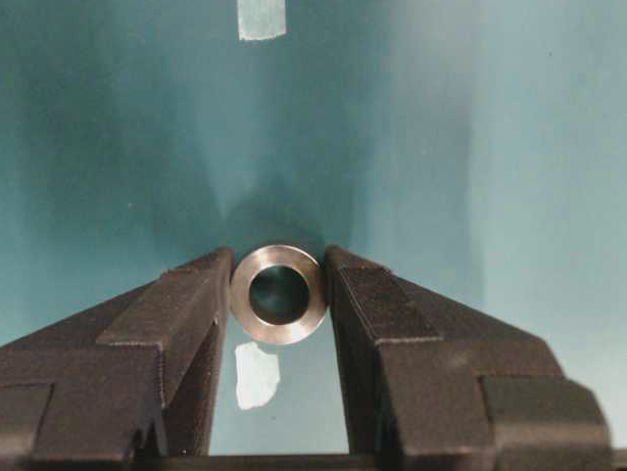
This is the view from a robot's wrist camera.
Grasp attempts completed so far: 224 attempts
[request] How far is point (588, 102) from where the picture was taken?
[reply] 14.1 cm
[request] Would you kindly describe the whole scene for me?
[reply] The view looks down past two dark, blocky gripper fingers with a round metallic ring between their tips. Behind them is a smooth blue-green surface with soft shadows and a couple of pale, tape-like patches.
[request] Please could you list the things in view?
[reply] Gripper fingers, a metal ring, pale patches, a blue-green surface
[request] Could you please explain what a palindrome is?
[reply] A palindrome is a word or phrase that reads the same forwards and backwards, such as "level".
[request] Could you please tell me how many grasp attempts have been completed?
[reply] 224 attempts
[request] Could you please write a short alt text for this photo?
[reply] Two dark gripper fingers close around a shiny metal ring above a blue-green surface.
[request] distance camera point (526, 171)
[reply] 14.3 cm
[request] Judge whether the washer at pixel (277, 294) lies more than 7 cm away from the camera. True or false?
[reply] true
